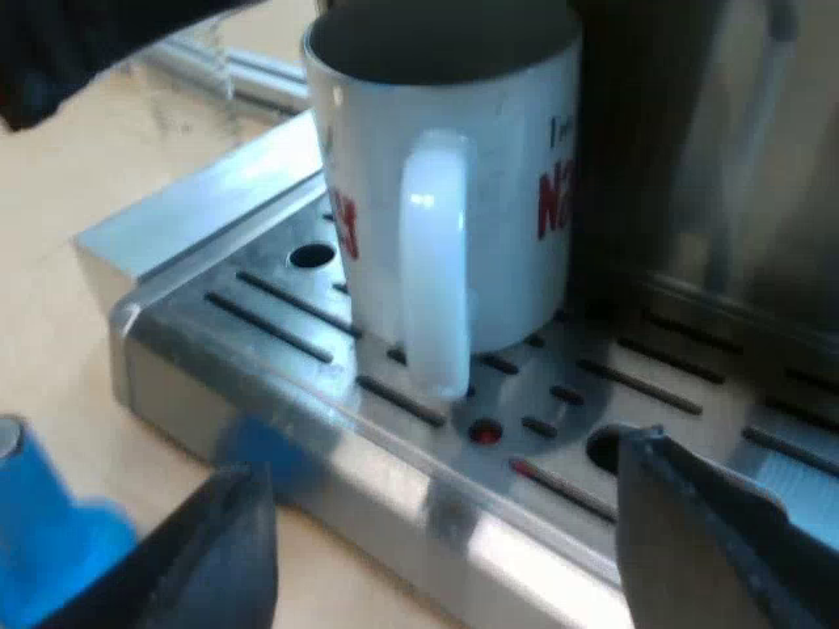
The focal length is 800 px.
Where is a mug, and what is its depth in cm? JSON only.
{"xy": [443, 101], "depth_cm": 20.8}
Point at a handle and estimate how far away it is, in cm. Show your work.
Position in the image: (435, 173)
Endpoints: (434, 130), (435, 396)
Apparent size = √((435 − 434)² + (396 − 130)²) = 266 px
Actual size ≈ 7.2 cm
Distance = focal length × actual size ÷ apparent size = 800 × 7.2 ÷ 266 = 21.7 cm
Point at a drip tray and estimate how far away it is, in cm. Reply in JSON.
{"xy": [481, 497], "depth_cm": 23.1}
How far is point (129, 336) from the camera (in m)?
0.306
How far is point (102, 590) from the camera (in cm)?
8.2
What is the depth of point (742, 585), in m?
0.082
